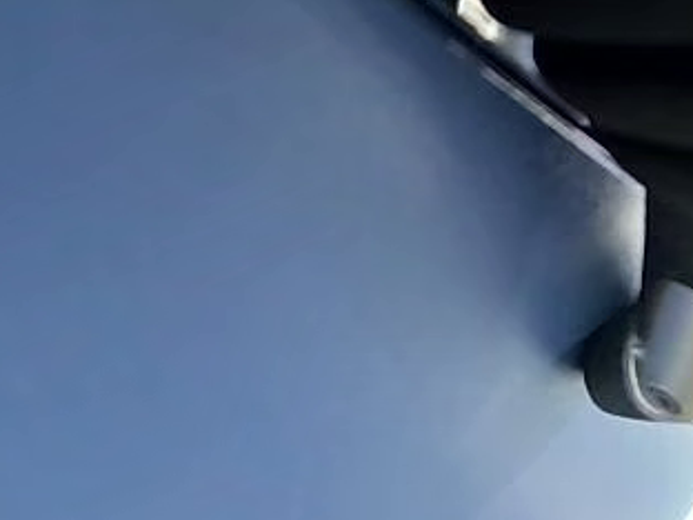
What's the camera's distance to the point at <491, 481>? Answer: That's 11.4 centimetres.
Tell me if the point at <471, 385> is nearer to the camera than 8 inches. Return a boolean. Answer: true
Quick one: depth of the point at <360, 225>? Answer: 7.9 centimetres, roughly.
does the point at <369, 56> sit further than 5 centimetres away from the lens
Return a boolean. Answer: true
